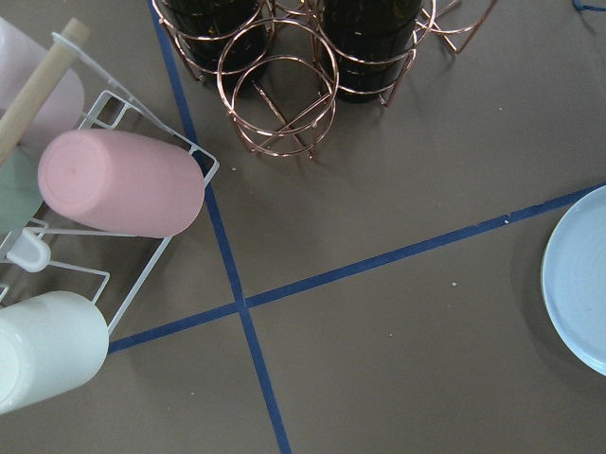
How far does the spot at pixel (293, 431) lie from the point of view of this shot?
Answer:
40.2 cm
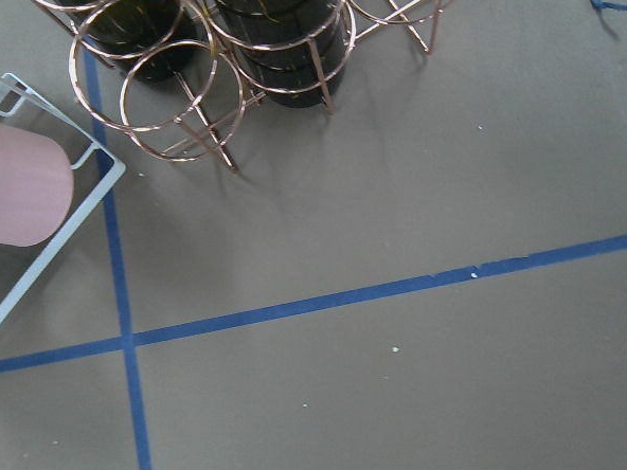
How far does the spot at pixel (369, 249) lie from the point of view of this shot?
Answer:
36.0 cm
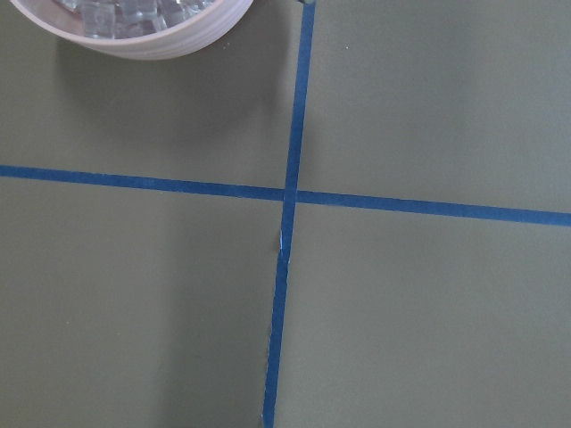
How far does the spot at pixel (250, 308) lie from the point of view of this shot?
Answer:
34.0 cm
